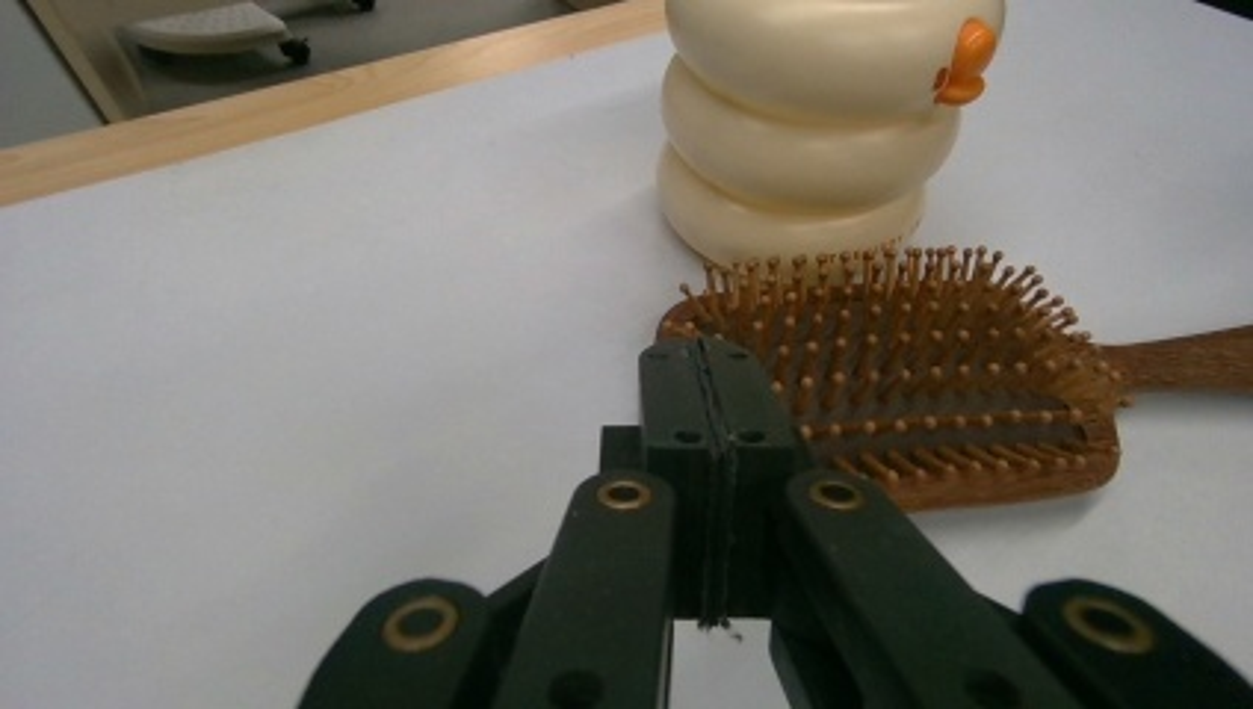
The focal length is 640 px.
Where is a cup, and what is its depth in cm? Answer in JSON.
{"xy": [814, 134], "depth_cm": 19.3}
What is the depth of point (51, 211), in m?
0.26
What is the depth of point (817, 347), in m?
0.18
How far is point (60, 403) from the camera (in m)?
0.20
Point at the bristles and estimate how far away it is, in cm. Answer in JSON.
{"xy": [902, 367], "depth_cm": 18.4}
